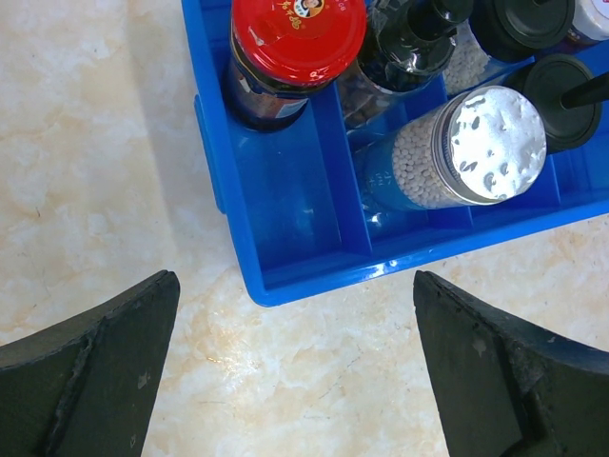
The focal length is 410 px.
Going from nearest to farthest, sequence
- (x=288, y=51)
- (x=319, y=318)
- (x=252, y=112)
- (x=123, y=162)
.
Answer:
(x=288, y=51)
(x=252, y=112)
(x=123, y=162)
(x=319, y=318)

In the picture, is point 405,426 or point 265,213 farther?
point 405,426

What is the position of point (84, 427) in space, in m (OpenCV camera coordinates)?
(-0.045, 0.040, 0.081)

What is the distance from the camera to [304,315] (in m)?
0.342

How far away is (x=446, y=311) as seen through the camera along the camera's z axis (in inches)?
4.66

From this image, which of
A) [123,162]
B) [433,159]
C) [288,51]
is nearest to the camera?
[288,51]

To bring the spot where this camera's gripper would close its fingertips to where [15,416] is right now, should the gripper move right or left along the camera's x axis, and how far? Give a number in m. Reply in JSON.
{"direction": "left", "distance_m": 0.040}

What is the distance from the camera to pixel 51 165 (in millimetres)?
293

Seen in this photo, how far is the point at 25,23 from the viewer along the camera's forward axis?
0.287m

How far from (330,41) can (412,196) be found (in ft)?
0.343

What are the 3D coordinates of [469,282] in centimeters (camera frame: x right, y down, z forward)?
(15.1, 4.9, 38.1)

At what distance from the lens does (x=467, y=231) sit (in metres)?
0.295

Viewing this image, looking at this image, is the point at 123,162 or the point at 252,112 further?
the point at 123,162

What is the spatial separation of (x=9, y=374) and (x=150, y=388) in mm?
65

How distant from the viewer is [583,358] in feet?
0.248

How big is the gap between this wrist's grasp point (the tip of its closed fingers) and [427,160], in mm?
111

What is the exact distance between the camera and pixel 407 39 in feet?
0.751

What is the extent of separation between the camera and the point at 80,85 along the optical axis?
297 millimetres

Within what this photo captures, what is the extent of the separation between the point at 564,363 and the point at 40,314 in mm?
327

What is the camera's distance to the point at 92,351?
0.085 metres

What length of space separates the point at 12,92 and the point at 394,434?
0.409 metres

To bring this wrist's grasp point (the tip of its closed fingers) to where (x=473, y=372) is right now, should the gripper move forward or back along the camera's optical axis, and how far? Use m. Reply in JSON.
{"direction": "back", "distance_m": 0.047}

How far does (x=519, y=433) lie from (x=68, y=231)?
307mm

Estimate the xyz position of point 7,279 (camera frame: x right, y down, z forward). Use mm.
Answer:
(-213, 36, 286)

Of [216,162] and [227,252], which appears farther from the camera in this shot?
[227,252]

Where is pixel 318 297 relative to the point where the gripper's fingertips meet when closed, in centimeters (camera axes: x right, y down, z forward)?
(1.5, 3.8, 19.5)

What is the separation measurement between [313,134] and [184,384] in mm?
224
